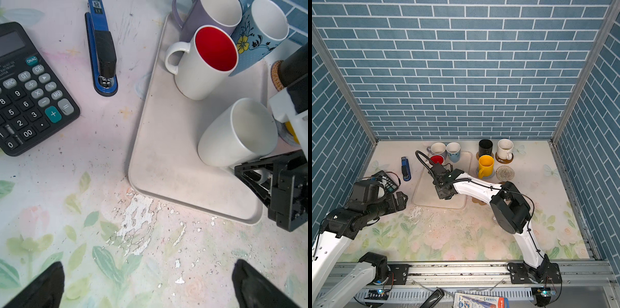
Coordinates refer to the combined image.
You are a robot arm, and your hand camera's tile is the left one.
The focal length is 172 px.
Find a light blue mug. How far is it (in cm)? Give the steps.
Position in the image: (259, 32)
Edges: (239, 23), (266, 55)
Span in pixels = sqrt((266 - 239)^2 + (55 - 23)^2) = 42 px
True span ≈ 7.2 cm
Depth = focal length * true span / span in pixels = 172 * 7.2 / 42 = 29.5 cm
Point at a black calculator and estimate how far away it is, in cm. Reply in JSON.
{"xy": [1, 88], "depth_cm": 24.1}
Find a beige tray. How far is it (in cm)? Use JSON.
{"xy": [169, 170], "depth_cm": 30.7}
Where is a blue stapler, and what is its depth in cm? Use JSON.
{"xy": [102, 53], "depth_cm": 25.5}
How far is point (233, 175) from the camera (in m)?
0.342
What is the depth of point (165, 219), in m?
0.291
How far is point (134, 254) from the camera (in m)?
0.268
